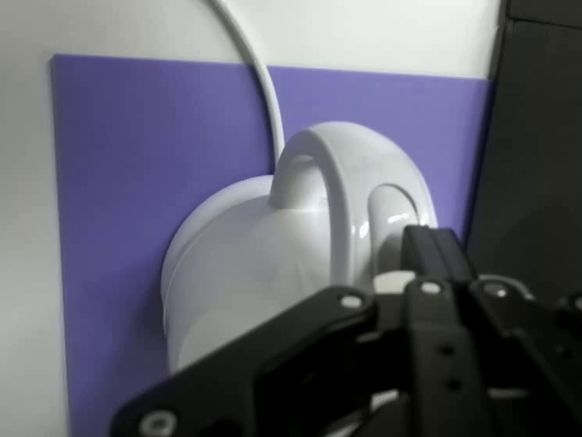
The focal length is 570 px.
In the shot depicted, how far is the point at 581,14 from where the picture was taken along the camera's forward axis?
339 mm

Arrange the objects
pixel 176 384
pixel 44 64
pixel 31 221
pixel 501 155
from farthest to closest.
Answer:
pixel 501 155
pixel 31 221
pixel 44 64
pixel 176 384

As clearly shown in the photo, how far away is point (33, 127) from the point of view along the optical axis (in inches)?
12.18

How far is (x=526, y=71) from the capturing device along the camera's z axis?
34.5cm

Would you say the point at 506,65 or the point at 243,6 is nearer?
the point at 243,6

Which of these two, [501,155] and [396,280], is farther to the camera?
[501,155]

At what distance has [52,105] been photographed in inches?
12.12

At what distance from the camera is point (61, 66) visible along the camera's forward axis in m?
0.303

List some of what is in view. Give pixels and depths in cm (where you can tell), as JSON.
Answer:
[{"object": "kettle", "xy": [263, 263]}, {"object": "mat", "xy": [121, 154], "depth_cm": 32.1}]

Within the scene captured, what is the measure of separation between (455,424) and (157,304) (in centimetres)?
29.1

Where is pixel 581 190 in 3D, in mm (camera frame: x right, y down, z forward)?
(197, -19, 376)

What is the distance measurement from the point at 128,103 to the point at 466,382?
0.877ft

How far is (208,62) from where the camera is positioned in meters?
0.315

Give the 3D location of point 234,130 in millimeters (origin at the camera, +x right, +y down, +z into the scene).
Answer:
(-32, -50, 328)

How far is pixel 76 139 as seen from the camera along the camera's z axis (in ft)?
1.033

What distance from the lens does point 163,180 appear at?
329mm

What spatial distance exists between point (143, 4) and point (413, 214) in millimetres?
199

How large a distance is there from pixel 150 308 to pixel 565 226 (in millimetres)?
278
